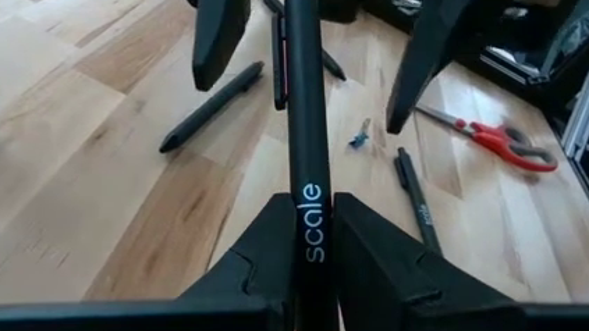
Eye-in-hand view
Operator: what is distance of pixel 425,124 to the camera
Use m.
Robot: Pixel 425,124 sits about 0.447 m away.
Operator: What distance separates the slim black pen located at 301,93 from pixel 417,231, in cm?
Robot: It comes to 23.9 cm.
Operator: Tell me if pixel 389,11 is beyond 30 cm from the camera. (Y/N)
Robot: Y
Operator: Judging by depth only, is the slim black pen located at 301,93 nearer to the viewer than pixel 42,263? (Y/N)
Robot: Y
